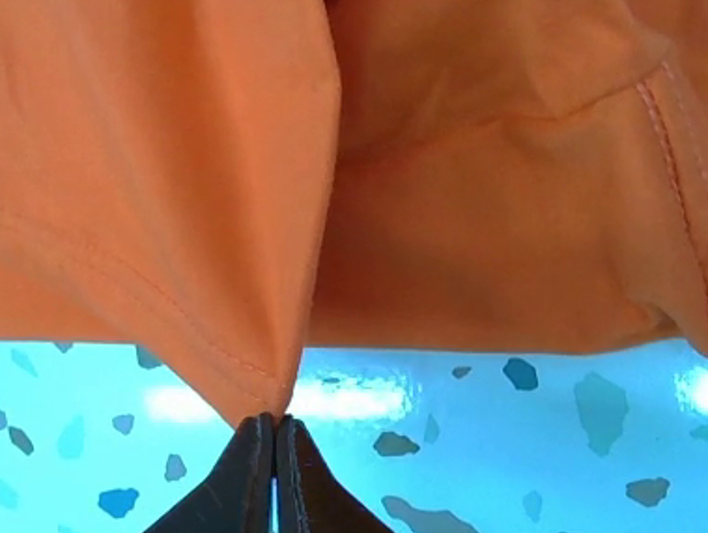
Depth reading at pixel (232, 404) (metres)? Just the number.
0.175

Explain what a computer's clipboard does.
It temporarily stores copied or cut data so that it can be pasted elsewhere.

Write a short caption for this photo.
Gripper pinching orange fabric

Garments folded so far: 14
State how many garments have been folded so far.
14 garments have been folded so far.

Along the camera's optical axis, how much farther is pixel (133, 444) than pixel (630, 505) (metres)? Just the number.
0.055

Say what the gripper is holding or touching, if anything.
The gripper is pinching a corner of the orange fabric.

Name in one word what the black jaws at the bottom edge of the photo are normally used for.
Gripping

